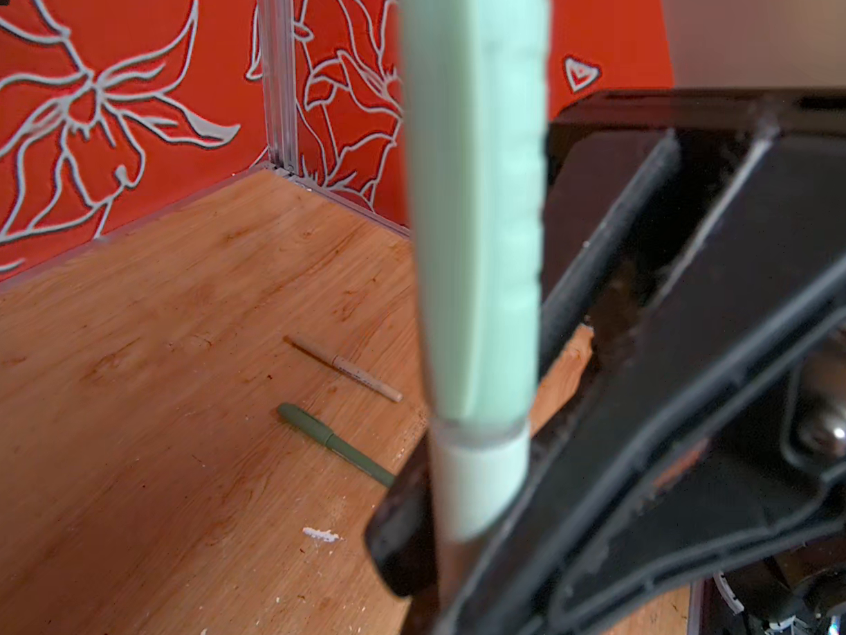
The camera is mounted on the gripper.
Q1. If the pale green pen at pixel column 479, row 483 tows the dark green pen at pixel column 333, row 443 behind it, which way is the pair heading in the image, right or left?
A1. Right.

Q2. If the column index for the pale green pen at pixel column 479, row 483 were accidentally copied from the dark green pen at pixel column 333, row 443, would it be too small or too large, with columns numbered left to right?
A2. Too small.

